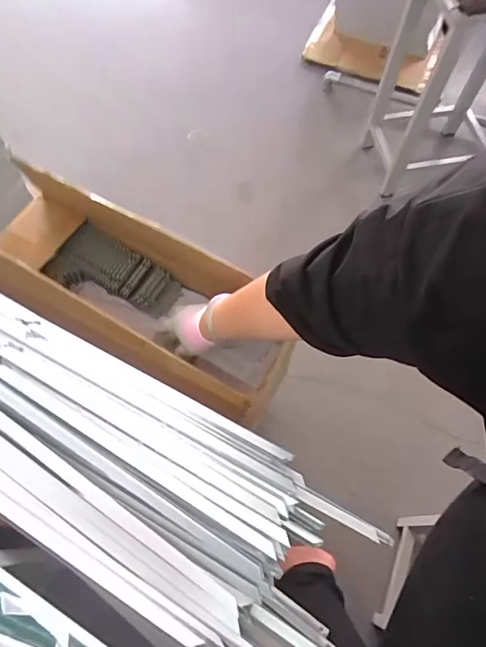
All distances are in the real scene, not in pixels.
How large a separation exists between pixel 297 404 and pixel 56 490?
2.263ft

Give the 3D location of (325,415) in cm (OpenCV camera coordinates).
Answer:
(18.8, 21.4, 101.1)

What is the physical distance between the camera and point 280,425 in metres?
0.997

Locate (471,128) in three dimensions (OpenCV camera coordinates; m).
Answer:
(0.677, -0.575, 1.396)

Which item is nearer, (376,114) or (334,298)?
(334,298)

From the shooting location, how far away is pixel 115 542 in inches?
14.55

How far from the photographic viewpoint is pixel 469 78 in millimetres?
1285

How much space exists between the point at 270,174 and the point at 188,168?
0.301 meters

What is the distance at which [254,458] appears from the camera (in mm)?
453

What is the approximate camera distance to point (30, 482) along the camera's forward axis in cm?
38.6

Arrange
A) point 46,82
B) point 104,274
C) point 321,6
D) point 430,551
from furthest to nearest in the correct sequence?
point 321,6, point 46,82, point 104,274, point 430,551

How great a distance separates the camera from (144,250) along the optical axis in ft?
2.698

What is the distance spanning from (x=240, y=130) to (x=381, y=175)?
474mm

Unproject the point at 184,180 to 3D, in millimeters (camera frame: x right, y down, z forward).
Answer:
(-195, -464, 1477)

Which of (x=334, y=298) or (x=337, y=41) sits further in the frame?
(x=337, y=41)

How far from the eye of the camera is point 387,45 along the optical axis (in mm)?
1554

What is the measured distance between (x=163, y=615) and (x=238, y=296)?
364 millimetres

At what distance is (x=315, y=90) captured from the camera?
150.8cm

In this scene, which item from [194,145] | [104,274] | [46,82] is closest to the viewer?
[104,274]

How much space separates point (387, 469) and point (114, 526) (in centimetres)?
76.4

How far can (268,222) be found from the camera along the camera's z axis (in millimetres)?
1470

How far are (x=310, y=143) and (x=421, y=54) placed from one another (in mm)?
434

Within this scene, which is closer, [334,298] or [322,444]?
[334,298]
